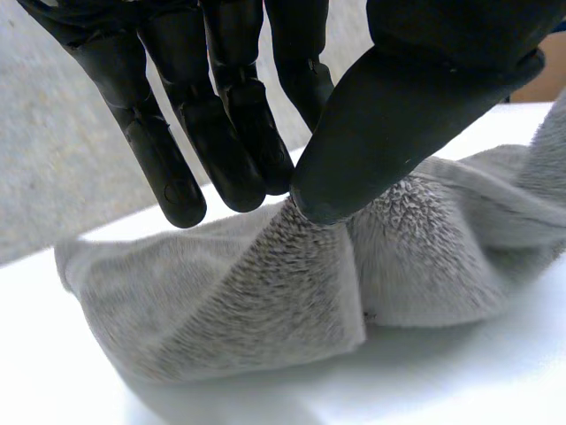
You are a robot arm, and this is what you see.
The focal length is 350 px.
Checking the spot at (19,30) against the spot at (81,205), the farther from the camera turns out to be the spot at (81,205).
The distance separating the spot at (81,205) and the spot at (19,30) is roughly 0.264 m.
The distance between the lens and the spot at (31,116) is 0.516 m.
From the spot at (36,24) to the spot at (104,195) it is 0.265 m.
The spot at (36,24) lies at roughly 0.498 m from the camera.
